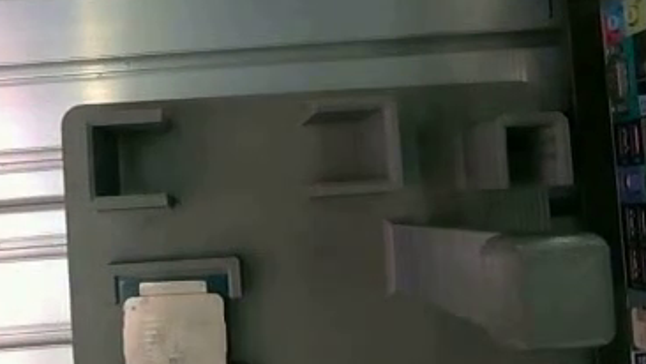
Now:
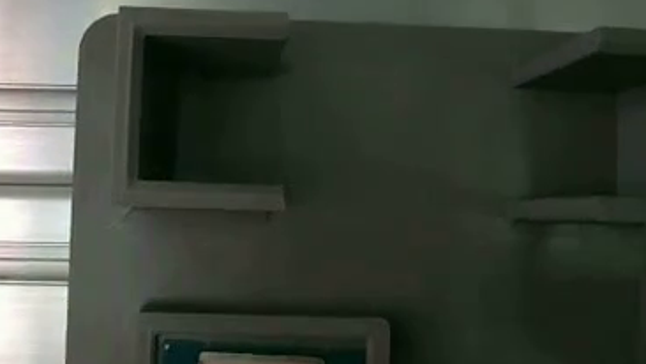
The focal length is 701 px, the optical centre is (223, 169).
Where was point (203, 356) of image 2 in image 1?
[142, 285]
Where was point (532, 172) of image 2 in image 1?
[315, 169]
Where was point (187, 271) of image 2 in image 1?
[130, 242]
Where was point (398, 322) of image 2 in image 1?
[243, 258]
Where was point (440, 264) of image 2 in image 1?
[269, 225]
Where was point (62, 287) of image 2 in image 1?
[63, 258]
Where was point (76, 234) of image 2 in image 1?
[69, 228]
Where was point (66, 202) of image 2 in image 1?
[61, 211]
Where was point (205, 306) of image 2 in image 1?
[142, 260]
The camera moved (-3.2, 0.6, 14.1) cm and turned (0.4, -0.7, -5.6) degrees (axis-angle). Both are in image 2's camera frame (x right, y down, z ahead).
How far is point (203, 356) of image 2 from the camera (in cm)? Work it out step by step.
In image 1: (142, 285)
Lens distortion: small
Without the rotation = (142, 285) rotated by (-0.4, 0.7, 5.6) degrees = (139, 282)
Disparity in y = 282 - 356 = -74 px
Pixels from centre = 282 - 169 = 113 px
Depth = (focal length * move down - pixels from centre * move ahead) / disparity = (701 * 0.6 - 113 * 14.1) / (-74) = (420.6 - 1593.3) / (-74) = -1172.7 / (-74) = 15.8 cm
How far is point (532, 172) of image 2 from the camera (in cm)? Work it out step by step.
In image 1: (315, 169)
Lens distortion: small
Without the rotation = (315, 169) rotated by (-0.4, 0.7, 5.6) degrees = (323, 183)
Disparity in x = 323 - 532 = -209 px
Pixels from centre = 323 - 223 = 100 px
Depth = (focal length * move right - pixels from centre * move ahead) / disparity = (701 * (-3.2) - 100 * 14.1) / (-209) = (-2243.2 - 1410) / (-209) = -3653.2 / (-209) = 17.5 cm
